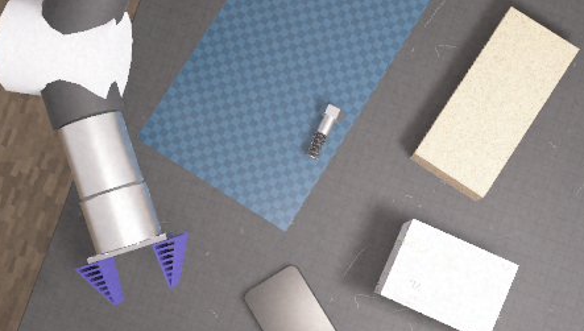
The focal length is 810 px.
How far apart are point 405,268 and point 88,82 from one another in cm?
36.2

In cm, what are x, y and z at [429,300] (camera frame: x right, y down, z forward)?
(13.9, 13.6, 81.5)

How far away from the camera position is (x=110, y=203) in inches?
30.24

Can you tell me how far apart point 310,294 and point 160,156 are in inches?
9.28

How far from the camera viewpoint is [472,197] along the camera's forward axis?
90.9cm

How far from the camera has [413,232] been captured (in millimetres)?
825

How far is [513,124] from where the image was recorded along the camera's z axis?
88.4cm

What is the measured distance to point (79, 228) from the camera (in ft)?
3.052

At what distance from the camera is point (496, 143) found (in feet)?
2.895

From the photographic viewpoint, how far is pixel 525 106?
88.7cm

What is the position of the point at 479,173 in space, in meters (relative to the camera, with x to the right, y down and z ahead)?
(0.204, 0.009, 0.878)

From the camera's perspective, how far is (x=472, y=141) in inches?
34.77

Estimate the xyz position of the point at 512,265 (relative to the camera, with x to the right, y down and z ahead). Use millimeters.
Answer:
(224, 102, 817)

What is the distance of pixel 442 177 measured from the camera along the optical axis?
0.913m
